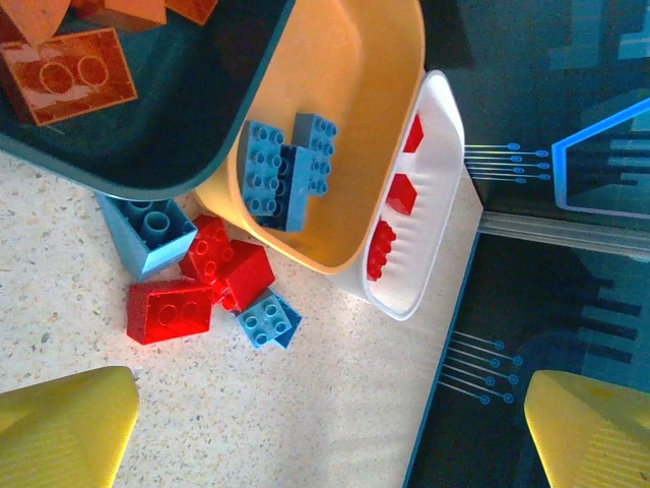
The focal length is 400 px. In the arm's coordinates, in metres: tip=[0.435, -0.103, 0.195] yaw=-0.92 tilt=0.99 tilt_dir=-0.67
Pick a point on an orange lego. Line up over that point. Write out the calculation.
Orange lego: pixel (68, 76)
Where the gripper would land: (28, 258)
Gap right in the image ~ 0.019 m
Gap up in the image ~ 0.083 m
Image right, in the arm's axes = (cos(yaw), sin(yaw)) = (cos(-0.92), sin(-0.92)) = (0.606, -0.796)
Image up, in the arm's axes = (-sin(yaw), cos(yaw)) = (0.796, 0.606)
Move = gap right * image right + gap up * image up = 0.019 * (0.606, -0.796) + 0.083 * (0.796, 0.606) = (0.078, 0.035) m
New position = tip + move = (0.435, -0.103) + (0.078, 0.035) = (0.513, -0.068) m
Length of the move = sqrt(0.078**2 + 0.035**2) = 0.085 m
Lined up already (within 0.02 m)? 0.085 >= 0.02, so no
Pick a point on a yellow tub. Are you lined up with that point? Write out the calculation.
Yellow tub: pixel (348, 58)
Where the gripper would land: (28, 258)
Gap right in the image ~ 0.272 m
Gap up in the image ~ 0.128 m
Image right, in the arm's axes = (cos(yaw), sin(yaw)) = (cos(-0.92), sin(-0.92)) = (0.606, -0.796)
Image up, in the arm's axes = (-sin(yaw), cos(yaw)) = (0.796, 0.606)
Move = gap right * image right + gap up * image up = 0.272 * (0.606, -0.796) + 0.128 * (0.796, 0.606) = (0.267, -0.139) m
New position = tip + move = (0.435, -0.103) + (0.267, -0.139) = (0.702, -0.242) m
Length of the move = sqrt(0.267**2 + (-0.139)**2) = 0.301 m
Lined up (within 0.02 m)? 0.301 >= 0.02, so no
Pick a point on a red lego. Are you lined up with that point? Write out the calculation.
Red lego: pixel (166, 310)
Where the gripper would land: (28, 258)
Gap right in the image ~ 0.056 m
Gap up in the image ~ -0.043 m
Image right, in the arm's axes = (cos(yaw), sin(yaw)) = (cos(-0.92), sin(-0.92)) = (0.606, -0.796)
Image up, in the arm's axes = (-sin(yaw), cos(yaw)) = (0.796, 0.606)
Move = gap right * image right + gap up * image up = 0.056 * (0.606, -0.796) + (-0.043) * (0.796, 0.606) = (0.000, -0.071) m
New position = tip + move = (0.435, -0.103) + (0.000, -0.071) = (0.435, -0.174) m
Length of the move = sqrt(0.000**2 + (-0.071)**2) = 0.071 m
Lined up (within 0.02 m)? 0.071 >= 0.02, so no
